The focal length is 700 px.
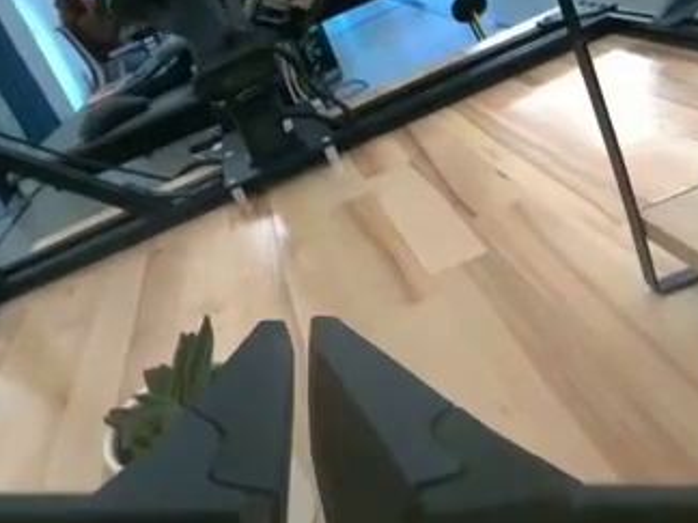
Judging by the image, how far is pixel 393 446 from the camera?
6.9cm

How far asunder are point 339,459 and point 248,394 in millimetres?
16

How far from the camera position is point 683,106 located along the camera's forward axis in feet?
1.81

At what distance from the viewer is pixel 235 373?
0.270 feet

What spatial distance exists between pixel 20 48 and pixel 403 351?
207.17 inches

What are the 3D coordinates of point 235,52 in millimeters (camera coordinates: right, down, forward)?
(-113, -208, 679)

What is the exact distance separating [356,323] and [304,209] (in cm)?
21.8

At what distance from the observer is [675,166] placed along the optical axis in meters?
0.49

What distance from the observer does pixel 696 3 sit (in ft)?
2.14

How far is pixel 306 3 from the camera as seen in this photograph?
408mm

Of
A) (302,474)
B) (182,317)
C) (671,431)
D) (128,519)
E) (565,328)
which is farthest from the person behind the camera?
(182,317)

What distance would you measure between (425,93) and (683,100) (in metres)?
0.27

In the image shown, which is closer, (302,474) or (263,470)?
(263,470)

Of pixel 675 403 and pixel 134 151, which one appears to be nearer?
pixel 675 403

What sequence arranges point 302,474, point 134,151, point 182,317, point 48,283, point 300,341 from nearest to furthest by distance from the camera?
point 300,341, point 302,474, point 182,317, point 48,283, point 134,151

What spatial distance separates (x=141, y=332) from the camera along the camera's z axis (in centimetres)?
55.6

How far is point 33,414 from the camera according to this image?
50.4 centimetres

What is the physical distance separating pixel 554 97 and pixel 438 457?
644mm

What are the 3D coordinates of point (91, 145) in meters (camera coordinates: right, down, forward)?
(-0.403, -0.182, 1.043)

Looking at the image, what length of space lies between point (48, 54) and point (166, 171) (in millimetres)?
4536

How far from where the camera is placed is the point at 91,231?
79.0cm

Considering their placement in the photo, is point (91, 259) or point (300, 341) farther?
point (91, 259)

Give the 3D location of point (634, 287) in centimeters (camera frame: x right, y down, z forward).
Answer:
(14.6, 1.3, 39.5)
